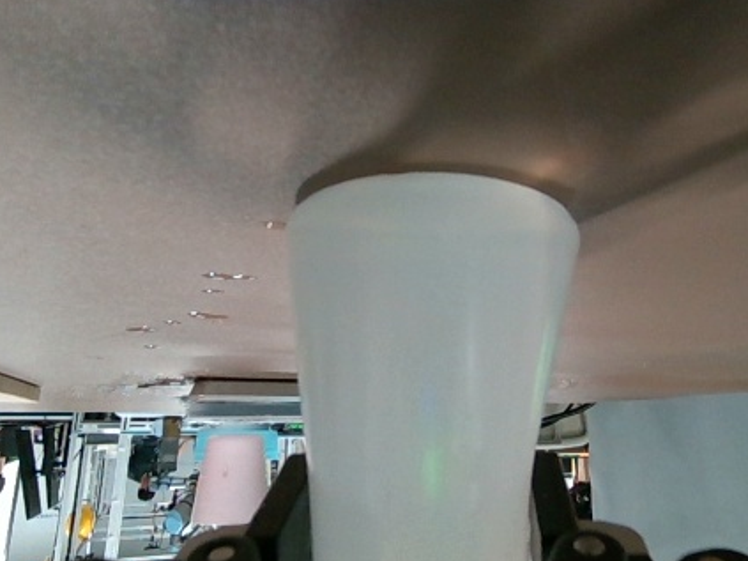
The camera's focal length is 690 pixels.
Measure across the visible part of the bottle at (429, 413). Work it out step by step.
True size ≈ 5.0 cm
Opposite edges: (303, 413), (541, 413)
Size in pixels = 541 - 303 = 238 px
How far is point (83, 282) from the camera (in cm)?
24.2
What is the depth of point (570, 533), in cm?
12.0
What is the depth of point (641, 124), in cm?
11.9
